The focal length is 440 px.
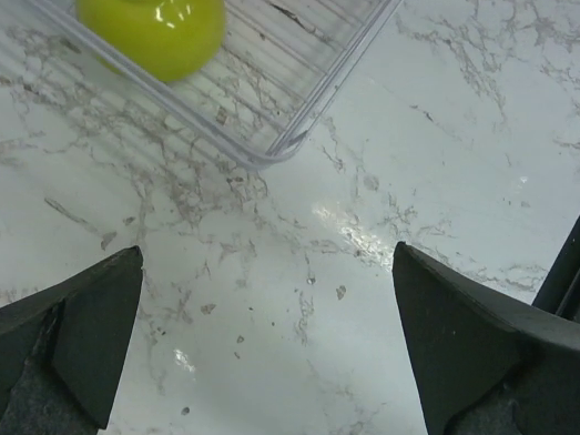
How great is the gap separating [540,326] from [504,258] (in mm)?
321

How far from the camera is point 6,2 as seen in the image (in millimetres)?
338

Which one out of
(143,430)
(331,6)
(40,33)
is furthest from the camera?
(331,6)

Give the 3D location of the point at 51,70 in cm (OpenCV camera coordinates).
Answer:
(-19.2, -11.8, 33.6)

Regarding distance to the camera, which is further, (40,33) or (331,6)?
(331,6)

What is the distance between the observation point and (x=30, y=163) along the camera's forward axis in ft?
1.061

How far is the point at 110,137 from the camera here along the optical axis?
336 millimetres

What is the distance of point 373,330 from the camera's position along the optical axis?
347 mm

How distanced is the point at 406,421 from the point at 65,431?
0.996 feet

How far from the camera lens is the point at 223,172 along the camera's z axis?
0.346m

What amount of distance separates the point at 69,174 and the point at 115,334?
0.246m

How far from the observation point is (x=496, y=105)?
0.393 metres

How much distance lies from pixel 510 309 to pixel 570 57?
42.4 centimetres

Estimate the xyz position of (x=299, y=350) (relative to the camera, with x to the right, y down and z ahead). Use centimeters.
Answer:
(0.7, 10.1, 33.6)

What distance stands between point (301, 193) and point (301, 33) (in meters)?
0.142

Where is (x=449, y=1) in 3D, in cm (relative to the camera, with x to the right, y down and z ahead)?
(14.9, -20.1, 40.2)

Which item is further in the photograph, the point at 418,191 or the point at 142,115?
the point at 418,191

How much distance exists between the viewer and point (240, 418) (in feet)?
1.057

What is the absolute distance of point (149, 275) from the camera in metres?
0.326

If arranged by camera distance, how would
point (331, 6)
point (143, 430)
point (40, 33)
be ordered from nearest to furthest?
point (143, 430) < point (40, 33) < point (331, 6)

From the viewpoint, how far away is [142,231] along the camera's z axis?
330mm

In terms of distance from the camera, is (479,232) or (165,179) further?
(479,232)

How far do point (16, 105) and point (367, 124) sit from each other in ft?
0.935
